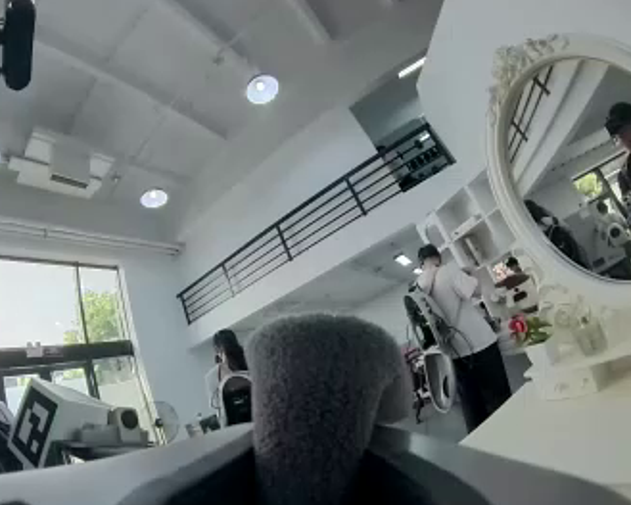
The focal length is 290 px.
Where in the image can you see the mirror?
(616,169)

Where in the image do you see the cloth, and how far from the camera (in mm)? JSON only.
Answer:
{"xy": [319, 429], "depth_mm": 65}

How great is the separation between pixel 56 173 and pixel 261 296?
391.5cm

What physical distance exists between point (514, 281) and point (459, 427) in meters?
1.638

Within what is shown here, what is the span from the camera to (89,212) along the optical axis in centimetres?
457.1

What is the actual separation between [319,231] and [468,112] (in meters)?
2.939

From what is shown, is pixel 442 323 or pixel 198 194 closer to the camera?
pixel 442 323

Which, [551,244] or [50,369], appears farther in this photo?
[50,369]

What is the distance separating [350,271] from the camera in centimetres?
491.8

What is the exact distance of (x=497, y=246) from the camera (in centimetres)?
216.1

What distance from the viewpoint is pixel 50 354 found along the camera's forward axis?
344.4 centimetres

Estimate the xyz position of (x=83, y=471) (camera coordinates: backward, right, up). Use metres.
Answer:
(-0.046, -0.056, -0.052)

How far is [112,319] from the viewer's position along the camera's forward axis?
4.676m

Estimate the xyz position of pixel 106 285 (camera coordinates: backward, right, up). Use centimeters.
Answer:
(-489.4, -411.7, -58.0)

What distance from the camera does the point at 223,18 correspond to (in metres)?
3.568

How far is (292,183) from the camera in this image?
5.107m

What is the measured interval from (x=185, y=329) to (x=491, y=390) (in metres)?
5.739

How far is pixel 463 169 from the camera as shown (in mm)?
3699

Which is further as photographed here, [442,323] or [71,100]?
[71,100]
